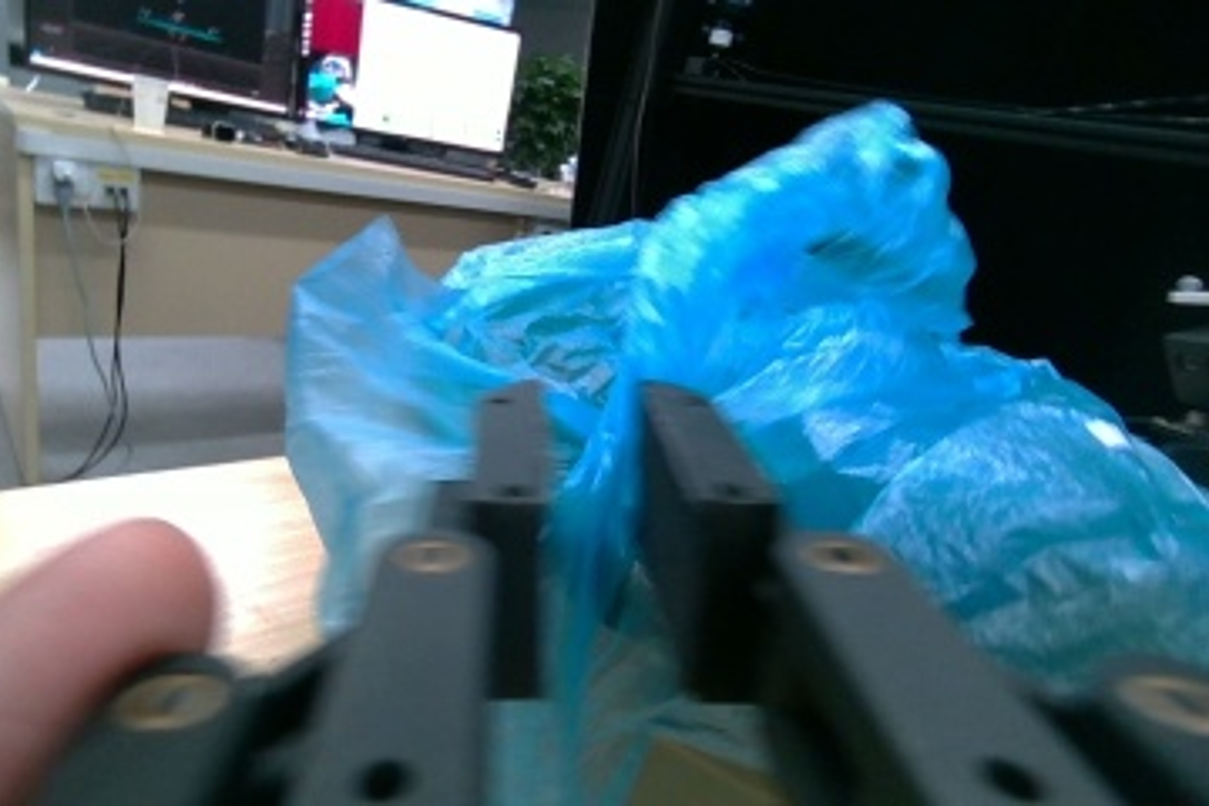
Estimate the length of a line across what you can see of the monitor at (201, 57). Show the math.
Actual size ~ 62.1 cm
Opposite edges: (28, 57), (297, 57)
Size in the image = 297 - 28 = 269 px
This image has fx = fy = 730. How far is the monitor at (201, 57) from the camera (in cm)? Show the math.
Depth = focal length * actual size / size in the image = 730 * 62.1 / 269 = 168.5 cm
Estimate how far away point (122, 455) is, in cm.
170.7
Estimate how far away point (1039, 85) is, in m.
1.113
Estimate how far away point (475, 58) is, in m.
2.071
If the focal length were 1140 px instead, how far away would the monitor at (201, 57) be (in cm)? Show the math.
Depth = focal length * actual size / size in the image = 1140 * 62.1 / 269 = 263.2 cm
